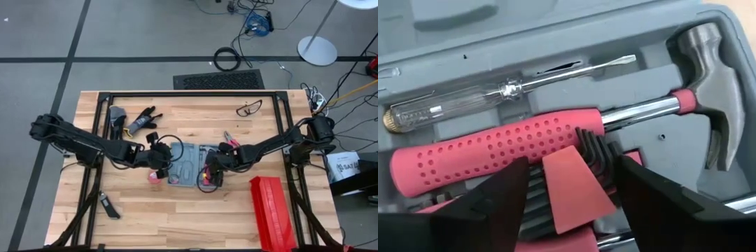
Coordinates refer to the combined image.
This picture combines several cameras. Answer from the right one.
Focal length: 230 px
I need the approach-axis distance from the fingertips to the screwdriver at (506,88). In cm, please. Something like 1.3 centimetres.
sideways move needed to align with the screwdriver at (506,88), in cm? For the screwdriver at (506,88): 3.1 centimetres left.
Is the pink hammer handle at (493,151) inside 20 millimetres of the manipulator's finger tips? No
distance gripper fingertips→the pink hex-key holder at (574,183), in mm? Around 13 millimetres, I'd say.
